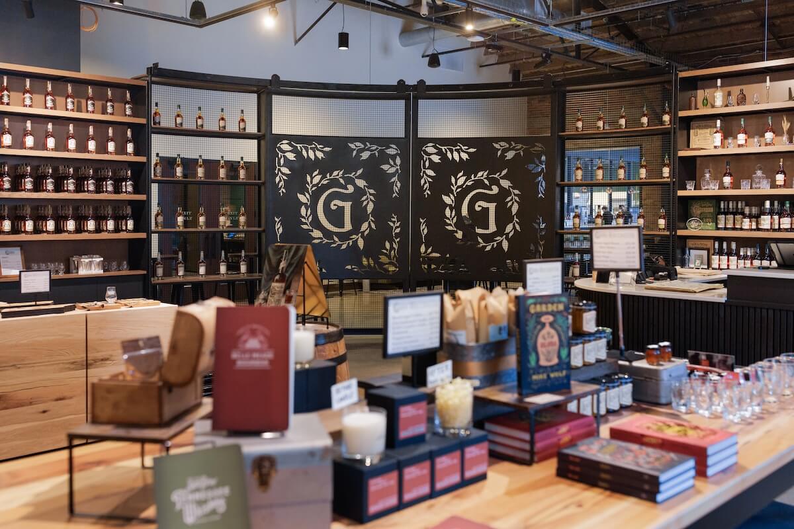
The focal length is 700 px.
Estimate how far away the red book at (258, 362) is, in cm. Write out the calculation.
Endpoints: (255, 306), (251, 433)
Physical size ≈ 28.3 cm
Size in pixels = √((255 - 251)² + (433 - 306)²) = 127 px
Distance from the camera = focal length × physical size / size in pixels = 700 × 28.3 / 127 = 156.0 cm
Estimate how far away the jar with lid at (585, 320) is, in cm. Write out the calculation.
Endpoints: (584, 301), (584, 334)
Physical size ≈ 12.1 cm
Size in pixels = 334 - 301 = 33 px
Distance from the camera = focal length × physical size / size in pixels = 700 × 12.1 / 33 = 256.7 cm
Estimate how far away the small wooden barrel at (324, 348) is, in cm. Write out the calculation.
Endpoints: (317, 322), (347, 379)
Physical size ≈ 32.9 cm
Size in pixels = √((347 - 317)² + (379 - 322)²) = 64 px
Distance from the camera = focal length × physical size / size in pixels = 700 × 32.9 / 64 = 359.8 cm
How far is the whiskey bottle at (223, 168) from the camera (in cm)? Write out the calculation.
Endpoints: (222, 155), (222, 180)
Physical size ≈ 27.8 cm
Size in pixels = 180 - 155 = 25 px
Distance from the camera = focal length × physical size / size in pixels = 700 × 27.8 / 25 = 778.4 cm
